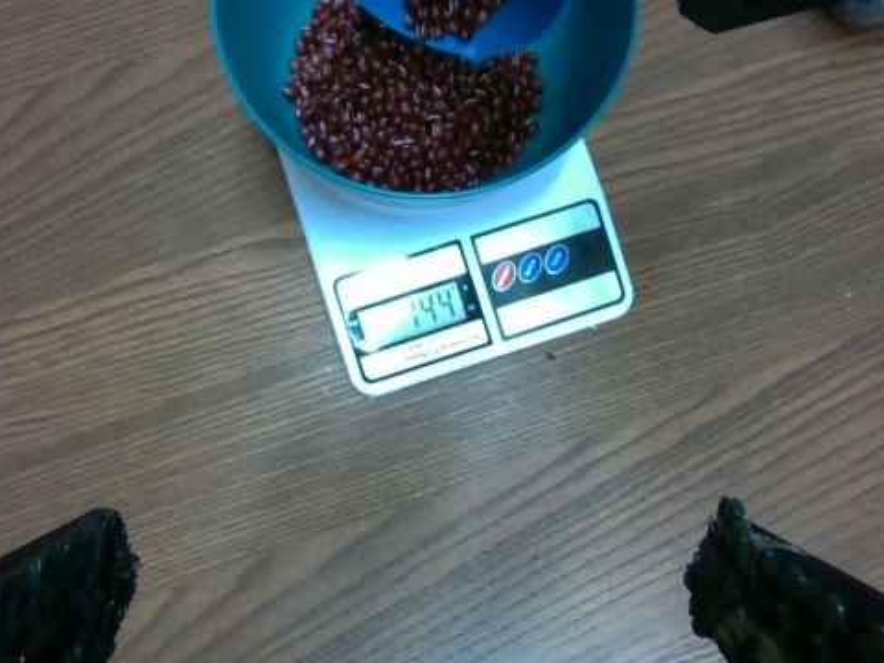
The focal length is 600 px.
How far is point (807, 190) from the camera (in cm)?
33.2
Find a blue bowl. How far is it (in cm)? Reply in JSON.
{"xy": [584, 46], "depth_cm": 26.9}
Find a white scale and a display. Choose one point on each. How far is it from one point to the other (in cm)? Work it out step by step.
White scale: pixel (470, 277), depth ≈ 30.4 cm
Display: pixel (417, 314), depth ≈ 30.3 cm
Difference across the image ≈ 3.3 cm
Depth difference = 30.4 - 30.3 = 0.1 cm
Straight-line distance = sqrt(difference across the image^2 + depth difference^2) = sqrt(3.3^2 + 0.1^2) = 3.3 cm
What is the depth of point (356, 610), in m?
0.305
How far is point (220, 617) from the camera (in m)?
0.304
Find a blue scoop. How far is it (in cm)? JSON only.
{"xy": [507, 35], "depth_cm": 28.4}
